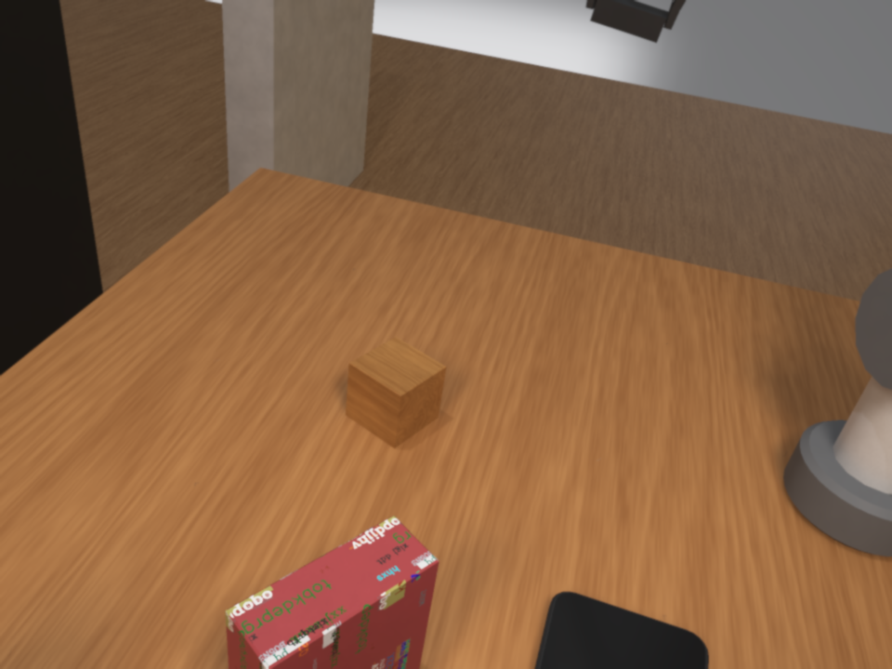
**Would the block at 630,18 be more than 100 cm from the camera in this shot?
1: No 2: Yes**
1

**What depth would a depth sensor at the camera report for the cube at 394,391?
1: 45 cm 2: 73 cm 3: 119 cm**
1

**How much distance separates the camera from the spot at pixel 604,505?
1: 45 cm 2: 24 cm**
1

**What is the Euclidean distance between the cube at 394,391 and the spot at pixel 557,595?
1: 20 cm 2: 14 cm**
2

